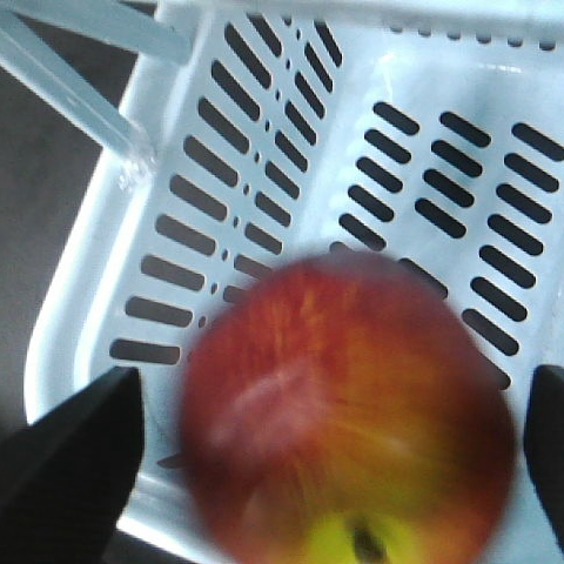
Measured left/right from the fingertips, the basket at x=91, y=306 sits 3 inches left.
Counting only the direction the gripper points, the basket at x=91, y=306 is ahead of the jaw tips by 3 inches.
